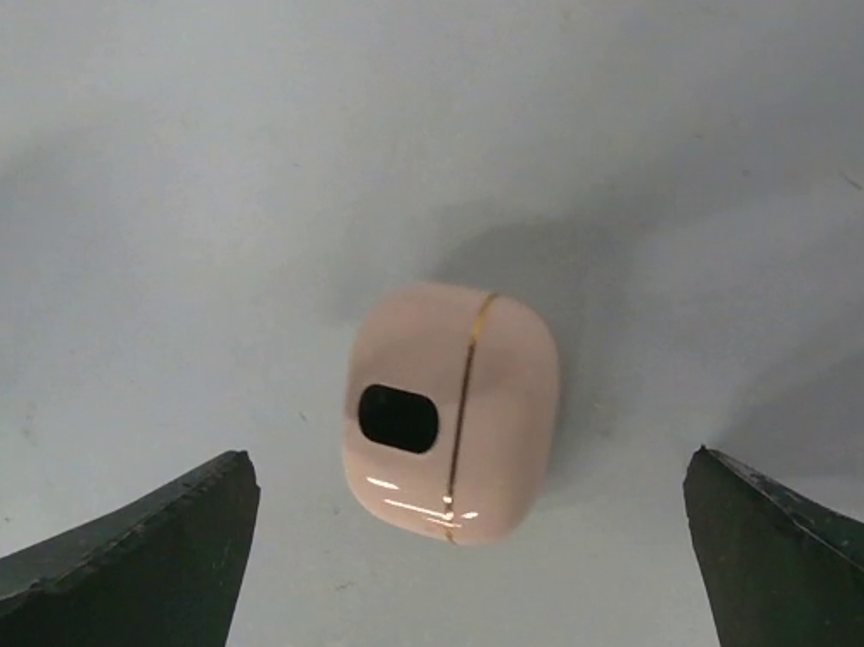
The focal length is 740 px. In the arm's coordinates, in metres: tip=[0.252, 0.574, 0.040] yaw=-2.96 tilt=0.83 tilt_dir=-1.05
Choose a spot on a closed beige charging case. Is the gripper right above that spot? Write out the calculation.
Closed beige charging case: at (449, 414)
Going straight down, the gripper lands at: (470, 463)
Offset right in the image ≈ -0.002 m
Offset up in the image ≈ 0.011 m
Image right, in the arm's axes = (cos(yaw), sin(yaw)) = (cos(-2.96), sin(-2.96)) = (-0.984, -0.181)
Image up, in the arm's axes = (-sin(yaw), cos(yaw)) = (0.181, -0.984)
Move = offset right * image right + offset up * image up = -0.002 * (-0.984, -0.181) + 0.011 * (0.181, -0.984) = (0.004, -0.010) m
Goal = tip + move = (0.252, 0.574) + (0.004, -0.010) = (0.256, 0.564) m
Length of the move = sqrt(0.004^2 + (-0.010)^2) = 0.011 m
Lined up (within 0.02 m)? 0.011 < 0.02, so yes
